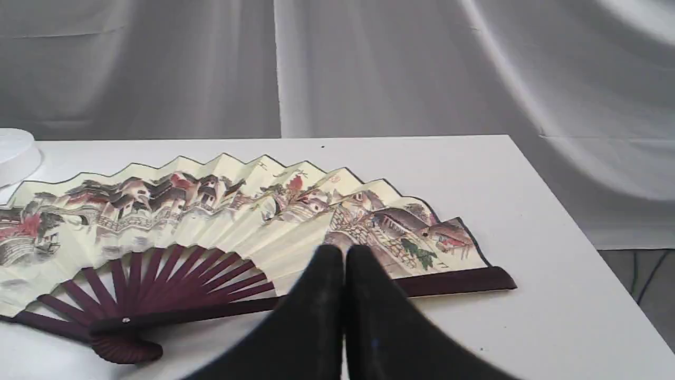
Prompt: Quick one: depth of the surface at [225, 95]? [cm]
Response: About 145.1 cm.

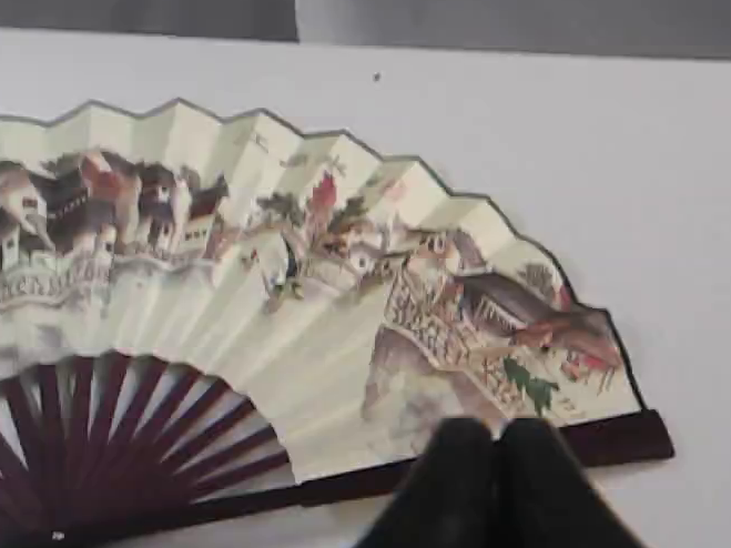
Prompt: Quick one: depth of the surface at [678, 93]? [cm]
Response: About 70.2 cm.

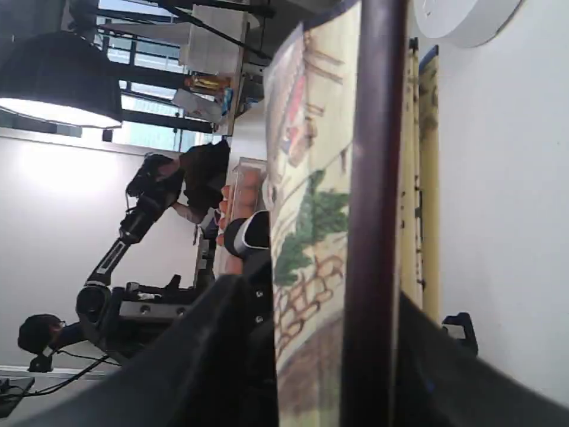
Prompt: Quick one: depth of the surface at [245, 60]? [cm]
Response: About 264.3 cm.

